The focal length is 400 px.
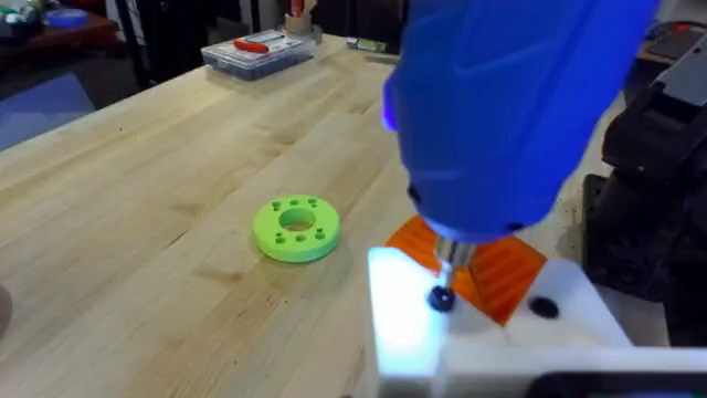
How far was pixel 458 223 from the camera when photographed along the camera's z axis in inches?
3.69

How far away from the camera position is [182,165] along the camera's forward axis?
522 mm

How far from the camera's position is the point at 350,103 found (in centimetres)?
70.1

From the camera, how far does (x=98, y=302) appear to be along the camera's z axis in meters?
0.348

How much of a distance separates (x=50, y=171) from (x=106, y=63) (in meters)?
3.196

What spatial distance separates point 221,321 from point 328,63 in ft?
2.135

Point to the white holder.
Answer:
(414,321)

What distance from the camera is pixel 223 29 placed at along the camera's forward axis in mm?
2712

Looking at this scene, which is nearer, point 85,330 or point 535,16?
point 535,16

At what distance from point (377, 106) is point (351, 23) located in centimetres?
122.0

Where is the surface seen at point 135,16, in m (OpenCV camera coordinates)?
(-1.406, -1.222, 2.628)

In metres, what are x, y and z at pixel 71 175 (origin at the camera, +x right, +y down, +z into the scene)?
(-0.342, -0.034, 0.493)

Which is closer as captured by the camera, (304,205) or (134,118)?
(304,205)

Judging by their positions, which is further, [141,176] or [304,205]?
[141,176]

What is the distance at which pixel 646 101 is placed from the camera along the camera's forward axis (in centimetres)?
35.5

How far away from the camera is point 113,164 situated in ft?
1.696

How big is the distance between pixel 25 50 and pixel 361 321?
55.26 inches

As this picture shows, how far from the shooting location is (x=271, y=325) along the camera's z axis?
0.337 metres
